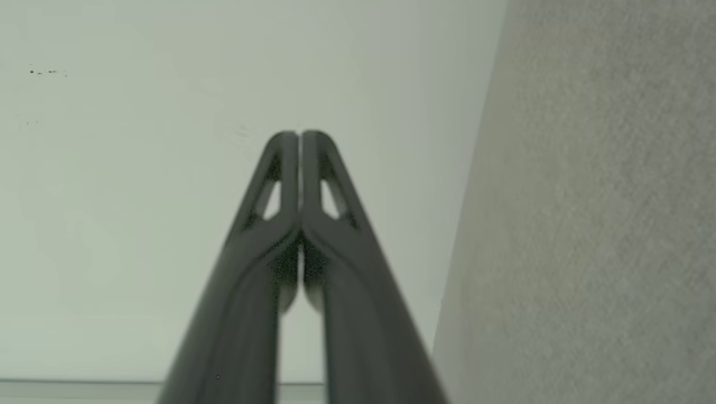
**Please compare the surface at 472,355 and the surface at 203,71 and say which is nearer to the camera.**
the surface at 472,355

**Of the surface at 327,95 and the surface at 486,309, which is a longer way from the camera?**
the surface at 327,95

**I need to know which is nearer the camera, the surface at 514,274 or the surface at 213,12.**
the surface at 514,274

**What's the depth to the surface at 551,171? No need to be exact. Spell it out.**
two hundred ninety-seven millimetres

